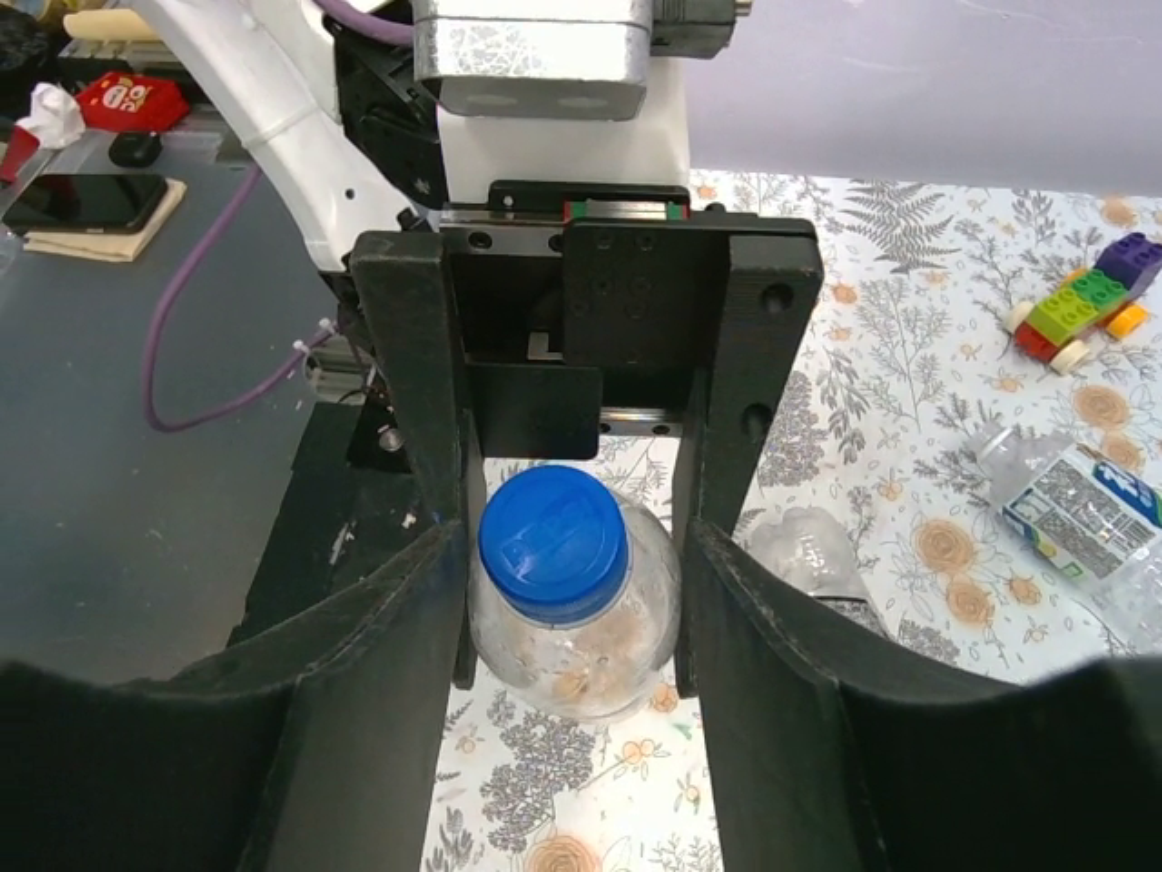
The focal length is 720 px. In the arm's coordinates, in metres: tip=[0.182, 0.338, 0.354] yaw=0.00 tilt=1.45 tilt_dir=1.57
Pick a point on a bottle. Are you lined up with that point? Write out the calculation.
Bottle: at (574, 585)
Where the gripper would land, going straight down: (575, 535)
Error right in the picture ≈ 0.000 m
Error up in the picture ≈ -0.014 m
Picture right, in the arm's axes = (cos(yaw), sin(yaw)) = (cos(0.00), sin(0.00)) = (1.000, 0.000)
Picture up, in the arm's axes = (-sin(yaw), cos(yaw)) = (0.000, 1.000)
Move = error right × picture right + error up × picture up = 0.000 × (1.000, 0.000) + (-0.014) × (0.000, 1.000) = (0.000, -0.014) m
New position = tip + move = (0.182, 0.338) + (0.000, -0.014) = (0.182, 0.324) m
Distance to move = √(0.000² + (-0.014)²) = 0.014 m
Lined up (within 0.02 m)? 0.014 < 0.02, so yes
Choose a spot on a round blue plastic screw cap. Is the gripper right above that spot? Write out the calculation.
Round blue plastic screw cap: at (554, 545)
Where the gripper would land, going straight down: (575, 535)
Error right in the picture ≈ -0.004 m
Error up in the picture ≈ -0.006 m
Picture right, in the arm's axes = (cos(yaw), sin(yaw)) = (cos(0.00), sin(0.00)) = (1.000, 0.000)
Picture up, in the arm's axes = (-sin(yaw), cos(yaw)) = (0.000, 1.000)
Move = error right × picture right + error up × picture up = -0.004 × (1.000, 0.000) + (-0.006) × (0.000, 1.000) = (-0.004, -0.006) m
New position = tip + move = (0.182, 0.338) + (-0.004, -0.006) = (0.178, 0.332) m
Distance to move = √((-0.004)² + (-0.006)²) = 0.007 m
Lined up (within 0.02 m)? 0.007 < 0.02, so yes
